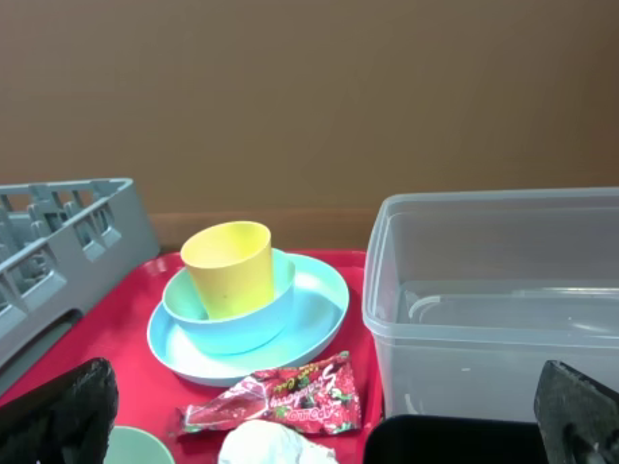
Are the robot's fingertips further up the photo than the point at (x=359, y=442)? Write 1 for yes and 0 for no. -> 1
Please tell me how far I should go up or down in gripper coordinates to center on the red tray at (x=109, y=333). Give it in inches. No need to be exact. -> 8 in down
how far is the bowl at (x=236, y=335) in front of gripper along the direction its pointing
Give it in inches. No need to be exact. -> 8 in
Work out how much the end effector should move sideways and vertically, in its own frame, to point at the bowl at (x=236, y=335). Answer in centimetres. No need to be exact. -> 7 cm to the left / 16 cm down
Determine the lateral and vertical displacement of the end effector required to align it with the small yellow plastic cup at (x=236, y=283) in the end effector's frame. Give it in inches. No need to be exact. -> 3 in to the left / 5 in down
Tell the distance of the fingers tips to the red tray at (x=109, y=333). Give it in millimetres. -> 393 mm
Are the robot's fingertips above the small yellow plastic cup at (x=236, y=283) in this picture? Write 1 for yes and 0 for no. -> 0
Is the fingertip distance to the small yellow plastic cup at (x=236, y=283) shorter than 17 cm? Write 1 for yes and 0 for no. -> 0
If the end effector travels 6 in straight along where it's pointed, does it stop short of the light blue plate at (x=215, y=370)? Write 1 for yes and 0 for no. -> 1
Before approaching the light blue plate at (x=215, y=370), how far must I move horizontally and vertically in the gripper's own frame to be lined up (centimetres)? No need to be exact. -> 9 cm to the left / 18 cm down
